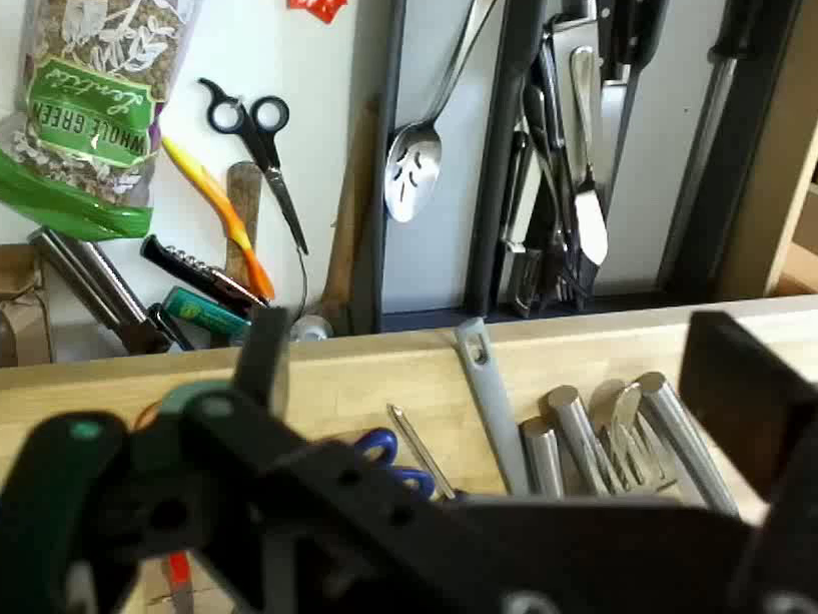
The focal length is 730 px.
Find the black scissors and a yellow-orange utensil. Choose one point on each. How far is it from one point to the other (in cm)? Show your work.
Black scissors: pixel (255, 131), depth ≈ 57.0 cm
Yellow-orange utensil: pixel (206, 184), depth ≈ 56.9 cm
Difference across the image ≈ 5.6 cm
Depth difference = 57.0 - 56.9 = 0.1 cm
Total distance = √(difference across the image² + depth difference²) = √(5.6² + 0.1²) = 5.6 cm
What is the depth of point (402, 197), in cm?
59.3
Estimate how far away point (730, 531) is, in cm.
9.1
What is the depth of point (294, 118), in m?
0.578
